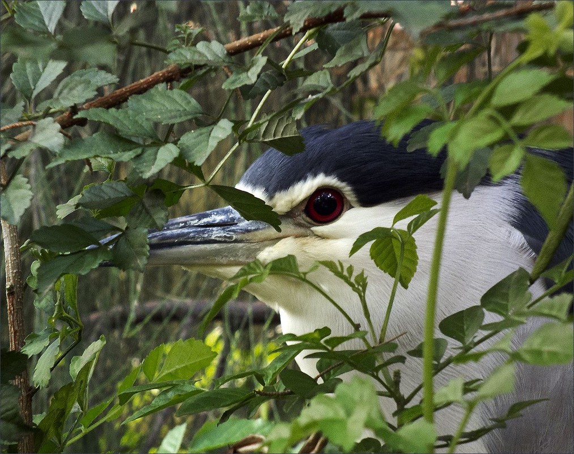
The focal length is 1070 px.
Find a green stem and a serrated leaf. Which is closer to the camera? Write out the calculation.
Green stem: at (434, 295), depth ≈ 36.3 cm
Serrated leaf: at (122, 122), depth ≈ 42.9 cm
Comparison: 36.3 < 42.9
Closer: green stem
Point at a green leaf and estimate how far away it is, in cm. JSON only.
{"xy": [98, 148], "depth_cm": 42.1}
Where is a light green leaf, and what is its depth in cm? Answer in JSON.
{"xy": [543, 186], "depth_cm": 35.2}
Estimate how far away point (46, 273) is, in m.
0.42
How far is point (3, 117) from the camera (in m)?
0.41
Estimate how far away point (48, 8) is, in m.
0.41
